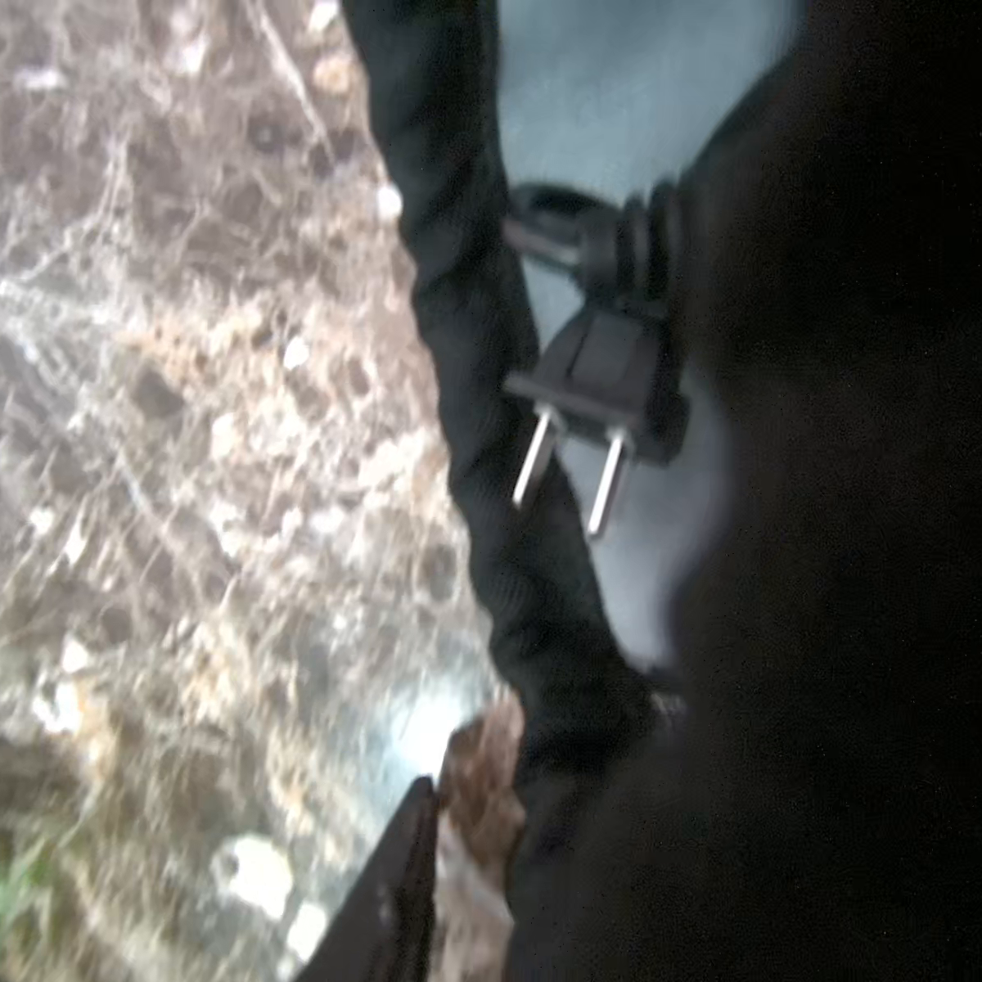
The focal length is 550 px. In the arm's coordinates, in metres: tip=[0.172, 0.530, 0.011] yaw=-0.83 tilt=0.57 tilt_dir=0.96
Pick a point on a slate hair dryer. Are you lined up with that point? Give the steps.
Slate hair dryer: pixel (588, 102)
Spot straight below the gripper: (524, 802)
Gap right in the image ≈ 0.012 m
Gap up in the image ≈ 0.123 m
Image right, in the arm's axes = (cos(yaw), sin(yaw)) = (cos(-0.83), sin(-0.83)) = (0.675, -0.738)
Image up, in the arm's axes = (-sin(yaw), cos(yaw)) = (0.738, 0.675)
Move = gap right × image right + gap up × image up = 0.012 × (0.675, -0.738) + 0.123 × (0.738, 0.675) = (0.099, 0.074) m
Goal = tip + move = (0.172, 0.530) + (0.099, 0.074) = (0.271, 0.604) m
Length of the move = √(0.099² + 0.074²) = 0.124 m
Lined up (within 0.02 m)? 0.124 ≥ 0.02, so no
